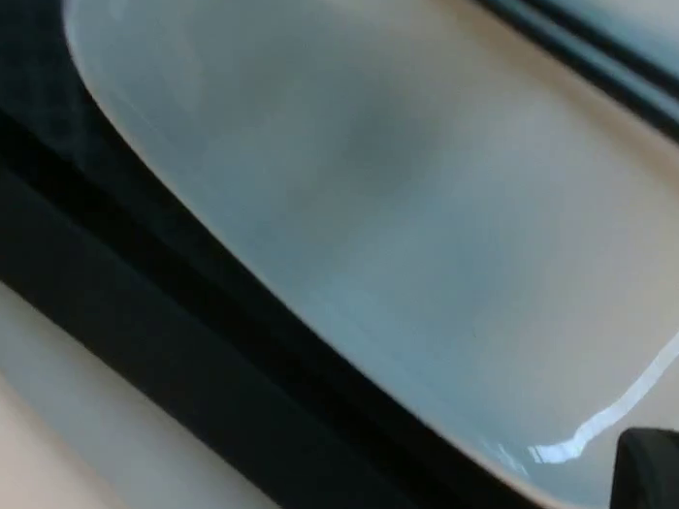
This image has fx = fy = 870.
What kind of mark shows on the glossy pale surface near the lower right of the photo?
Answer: A bright white curved streak of reflected light
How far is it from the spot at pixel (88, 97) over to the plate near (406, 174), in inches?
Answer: Somewhere around 4.1 inches.
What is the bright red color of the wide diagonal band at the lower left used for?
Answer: The band isn't red; it's black.
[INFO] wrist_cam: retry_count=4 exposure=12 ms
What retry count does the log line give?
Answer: 4
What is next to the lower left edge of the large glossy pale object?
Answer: A wide black band runs alongside its lower left edge.
